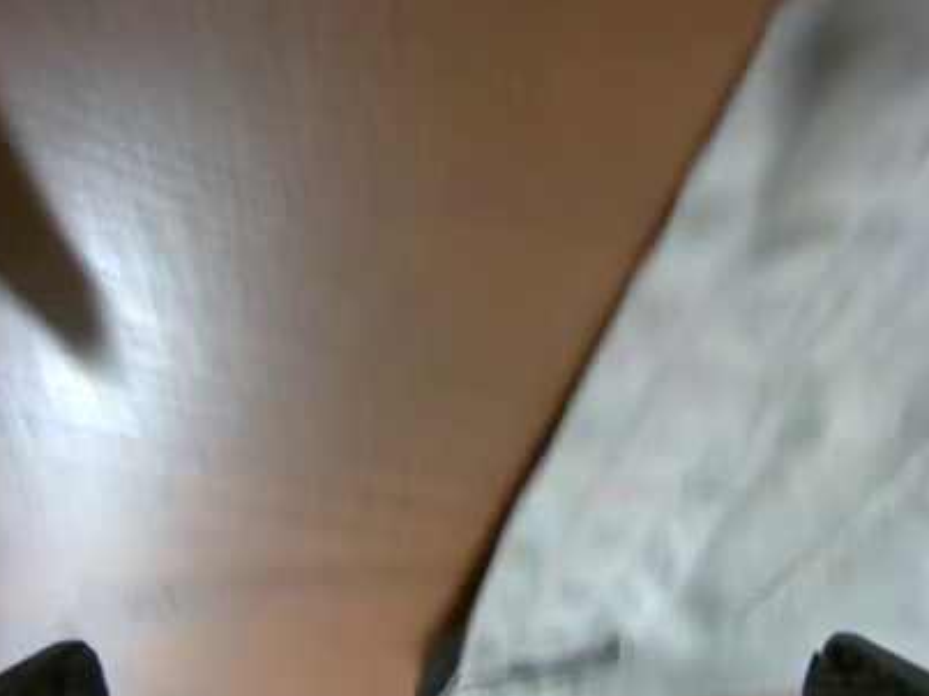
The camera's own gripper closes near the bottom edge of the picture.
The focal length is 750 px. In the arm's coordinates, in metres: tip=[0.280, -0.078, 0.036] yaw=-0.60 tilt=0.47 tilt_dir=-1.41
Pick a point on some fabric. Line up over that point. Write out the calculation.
Fabric: pixel (870, 452)
Spot straight below the gripper: (357, 409)
Gap right in the picture ≈ 0.135 m
Gap up in the picture ≈ -0.056 m
Picture right, in the arm's axes = (cos(yaw), sin(yaw)) = (cos(-0.60), sin(-0.60)) = (0.825, -0.565)
Picture up, in the arm's axes = (-sin(yaw), cos(yaw)) = (0.565, 0.825)
Move = gap right × picture right + gap up × picture up = 0.135 × (0.825, -0.565) + (-0.056) × (0.565, 0.825) = (0.080, -0.122) m
Goal = tip + move = (0.280, -0.078) + (0.080, -0.122) = (0.360, -0.200) m
Length of the move = √(0.080² + (-0.122)²) = 0.146 m
Lined up to begin with (within 0.02 m)? 0.146 ≥ 0.02, so no
